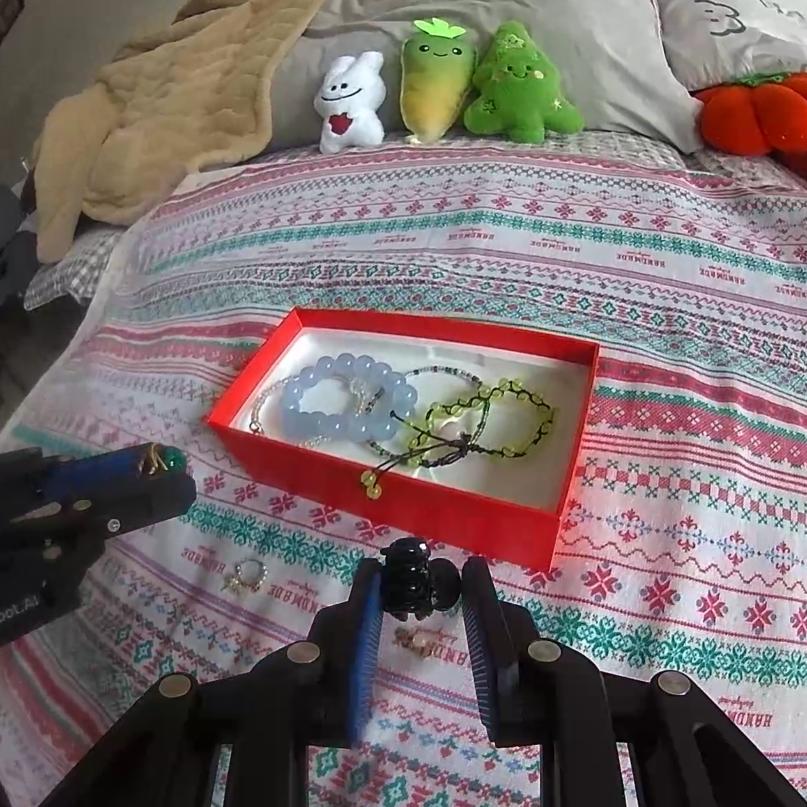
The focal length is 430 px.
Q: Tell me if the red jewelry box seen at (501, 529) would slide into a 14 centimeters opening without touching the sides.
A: yes
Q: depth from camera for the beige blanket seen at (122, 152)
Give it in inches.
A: 23.1 inches
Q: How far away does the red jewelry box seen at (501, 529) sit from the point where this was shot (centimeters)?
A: 16.7 centimeters
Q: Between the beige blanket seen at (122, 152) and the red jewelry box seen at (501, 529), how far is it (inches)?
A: 42.9 inches
